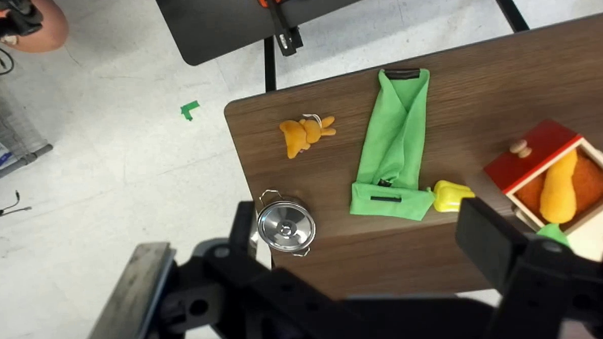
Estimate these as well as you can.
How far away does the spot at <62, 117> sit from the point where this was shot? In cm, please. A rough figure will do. 151 cm from the camera.
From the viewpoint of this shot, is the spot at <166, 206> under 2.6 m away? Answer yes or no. yes
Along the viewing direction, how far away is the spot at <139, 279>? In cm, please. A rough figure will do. About 10 cm.
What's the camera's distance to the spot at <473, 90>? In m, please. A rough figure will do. I'd say 0.55 m.
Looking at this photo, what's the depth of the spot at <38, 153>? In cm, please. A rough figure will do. Somewhere near 156 cm.
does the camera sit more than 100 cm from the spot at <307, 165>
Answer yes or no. no
